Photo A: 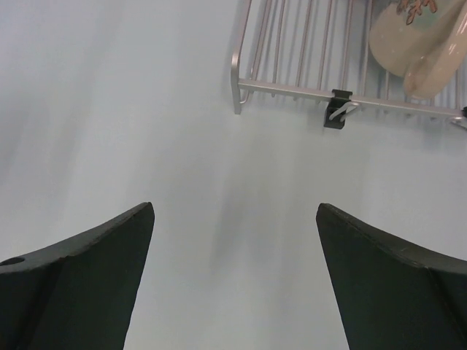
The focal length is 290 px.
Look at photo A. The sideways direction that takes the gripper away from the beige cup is left.
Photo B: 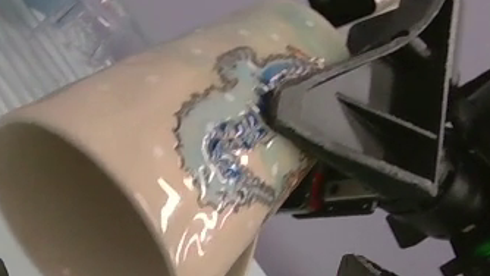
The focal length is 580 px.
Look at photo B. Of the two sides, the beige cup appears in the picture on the left.
